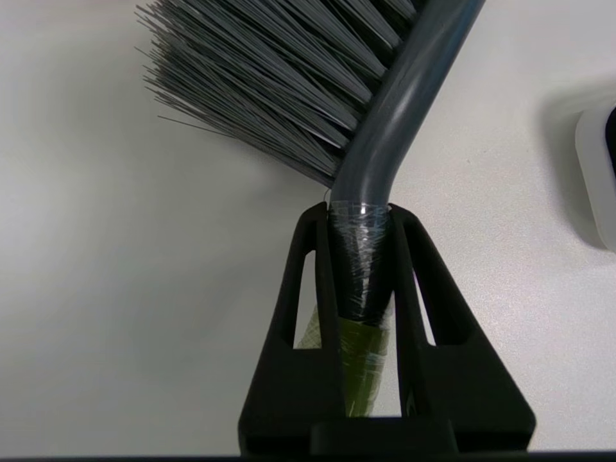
depth reading for the spot at <355, 65>	110 millimetres.
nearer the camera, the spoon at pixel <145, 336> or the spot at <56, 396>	Not visible.
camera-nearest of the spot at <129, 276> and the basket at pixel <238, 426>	Not found.
dist the spot at <63, 81> to the brush at pixel <362, 115>	128 millimetres.
